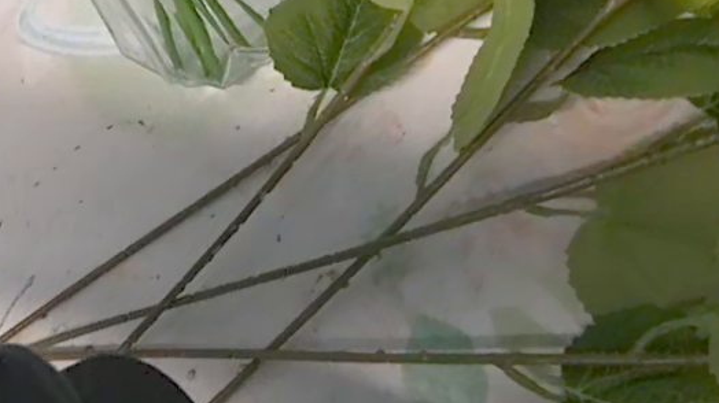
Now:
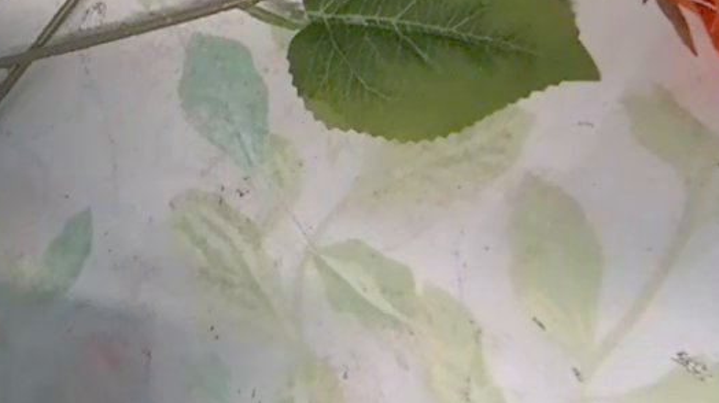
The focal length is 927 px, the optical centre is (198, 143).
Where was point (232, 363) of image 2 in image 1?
out of view
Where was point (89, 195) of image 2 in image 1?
out of view
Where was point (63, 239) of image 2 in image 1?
out of view
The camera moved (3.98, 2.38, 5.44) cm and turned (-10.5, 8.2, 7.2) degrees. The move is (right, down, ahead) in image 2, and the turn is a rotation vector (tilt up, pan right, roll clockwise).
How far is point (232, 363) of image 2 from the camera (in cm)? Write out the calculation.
Same point in image 1: out of view, so can't triangulate
Depth ≈ 30.5 cm
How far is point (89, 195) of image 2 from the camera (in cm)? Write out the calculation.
Same point in image 1: out of view, so can't triangulate
Depth ≈ 34.2 cm
